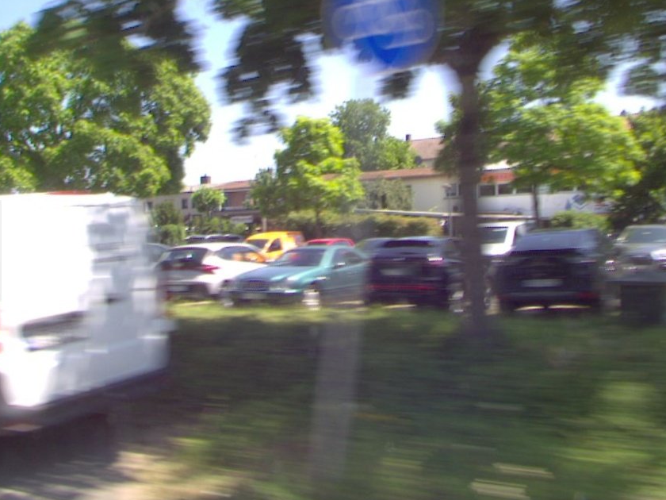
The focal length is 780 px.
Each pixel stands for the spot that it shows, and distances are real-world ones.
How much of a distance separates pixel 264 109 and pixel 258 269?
24.5 feet

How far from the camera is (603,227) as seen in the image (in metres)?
41.1

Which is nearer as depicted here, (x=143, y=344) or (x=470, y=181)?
(x=143, y=344)

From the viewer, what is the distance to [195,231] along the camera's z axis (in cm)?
6223

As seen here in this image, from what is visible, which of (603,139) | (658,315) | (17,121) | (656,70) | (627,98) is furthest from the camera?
(17,121)

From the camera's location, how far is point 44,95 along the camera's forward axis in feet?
126

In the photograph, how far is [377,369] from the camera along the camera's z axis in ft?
20.0

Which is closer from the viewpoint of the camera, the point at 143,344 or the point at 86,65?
the point at 143,344

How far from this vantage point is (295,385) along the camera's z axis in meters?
6.35

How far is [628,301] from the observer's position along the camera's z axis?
1114 cm

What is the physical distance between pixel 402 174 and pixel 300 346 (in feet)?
231

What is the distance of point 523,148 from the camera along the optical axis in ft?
95.6

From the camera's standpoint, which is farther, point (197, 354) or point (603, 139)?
point (603, 139)

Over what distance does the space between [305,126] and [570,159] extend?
1132 cm

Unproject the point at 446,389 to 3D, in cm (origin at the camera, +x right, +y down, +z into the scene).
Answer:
(88, 105, 615)

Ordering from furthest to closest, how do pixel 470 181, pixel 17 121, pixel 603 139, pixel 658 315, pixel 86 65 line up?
pixel 17 121
pixel 603 139
pixel 658 315
pixel 86 65
pixel 470 181

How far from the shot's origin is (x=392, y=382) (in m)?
6.05

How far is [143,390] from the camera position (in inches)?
234

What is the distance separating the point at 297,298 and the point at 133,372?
28.9 feet

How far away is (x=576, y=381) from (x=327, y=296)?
10749 millimetres

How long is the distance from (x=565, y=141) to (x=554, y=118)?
0.93m

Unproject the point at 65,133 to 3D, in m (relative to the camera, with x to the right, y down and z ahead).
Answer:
(-15.41, -6.41, 43.96)

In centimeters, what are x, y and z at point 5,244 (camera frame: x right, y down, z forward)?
(-220, -3, 511)
